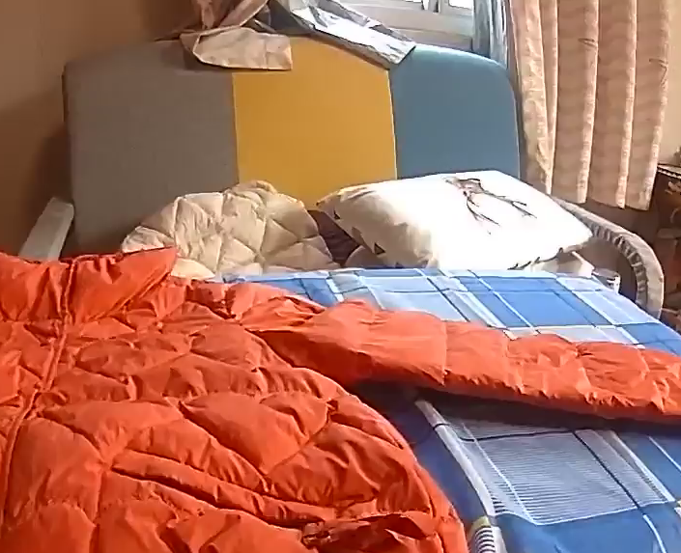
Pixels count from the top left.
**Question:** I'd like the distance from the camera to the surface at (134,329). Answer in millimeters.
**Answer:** It's roughly 559 millimeters from the lens.

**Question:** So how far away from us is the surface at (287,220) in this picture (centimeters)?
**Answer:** The depth is 120.8 centimeters.

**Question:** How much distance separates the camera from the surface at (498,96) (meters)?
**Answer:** It's roughly 1.513 meters from the lens.

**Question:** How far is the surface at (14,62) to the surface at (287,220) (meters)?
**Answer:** 0.911 meters or so.

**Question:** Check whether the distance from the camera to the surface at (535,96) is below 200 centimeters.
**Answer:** Yes

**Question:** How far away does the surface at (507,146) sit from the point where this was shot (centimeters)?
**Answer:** The surface at (507,146) sits about 152.5 centimeters away.

